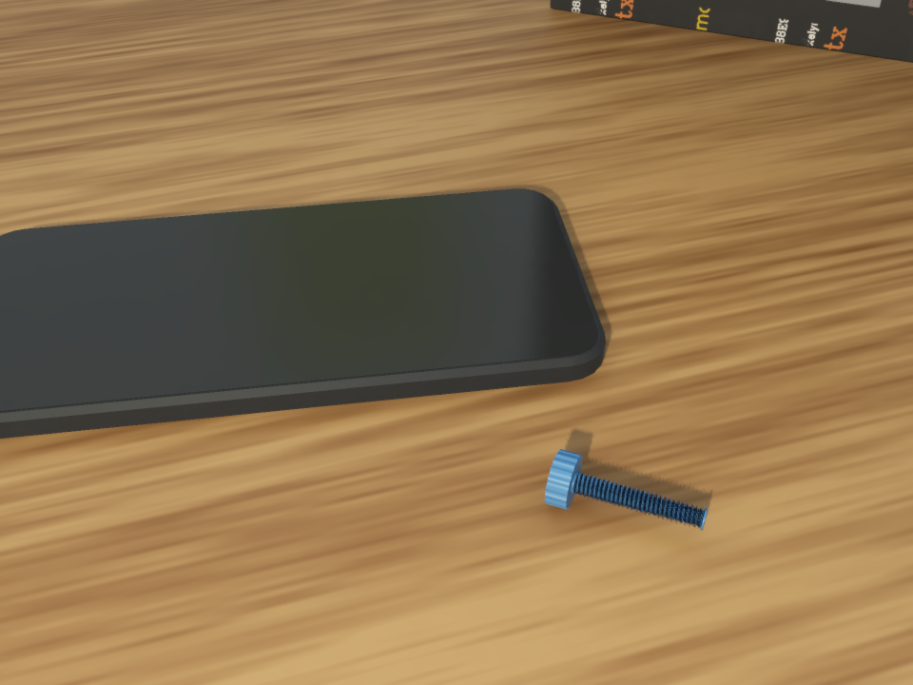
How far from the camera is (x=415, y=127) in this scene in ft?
1.135

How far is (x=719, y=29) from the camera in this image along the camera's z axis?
1.300ft

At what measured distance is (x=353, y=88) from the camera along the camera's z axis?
0.367 m

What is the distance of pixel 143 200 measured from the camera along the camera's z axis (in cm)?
31.4

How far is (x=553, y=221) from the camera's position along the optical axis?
0.947ft

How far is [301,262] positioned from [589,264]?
0.260 feet

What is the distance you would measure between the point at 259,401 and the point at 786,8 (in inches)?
10.22

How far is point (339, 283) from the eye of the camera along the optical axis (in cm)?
26.8

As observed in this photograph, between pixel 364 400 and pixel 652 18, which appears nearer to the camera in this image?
pixel 364 400

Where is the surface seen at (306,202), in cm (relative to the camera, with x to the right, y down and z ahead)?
(-4.5, -4.2, 31.2)

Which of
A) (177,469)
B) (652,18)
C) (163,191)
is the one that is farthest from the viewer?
(652,18)

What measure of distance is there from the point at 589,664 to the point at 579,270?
0.113 meters

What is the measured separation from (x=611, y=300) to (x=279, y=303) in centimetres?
8.7

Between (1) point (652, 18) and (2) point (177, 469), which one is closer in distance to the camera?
(2) point (177, 469)

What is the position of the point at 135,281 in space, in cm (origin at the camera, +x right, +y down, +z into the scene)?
(-8.4, -1.6, 27.0)

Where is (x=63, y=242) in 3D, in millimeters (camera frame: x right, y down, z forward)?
(-108, -28, 283)

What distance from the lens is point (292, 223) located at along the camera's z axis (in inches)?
11.39

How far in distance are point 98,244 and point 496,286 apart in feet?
0.362

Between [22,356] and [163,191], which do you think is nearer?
[22,356]

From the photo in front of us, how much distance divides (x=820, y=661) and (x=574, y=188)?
0.166 m

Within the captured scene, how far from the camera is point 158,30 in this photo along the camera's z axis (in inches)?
15.95

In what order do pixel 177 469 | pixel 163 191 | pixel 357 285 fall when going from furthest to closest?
pixel 163 191 → pixel 357 285 → pixel 177 469

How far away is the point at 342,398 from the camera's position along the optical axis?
24.3 centimetres
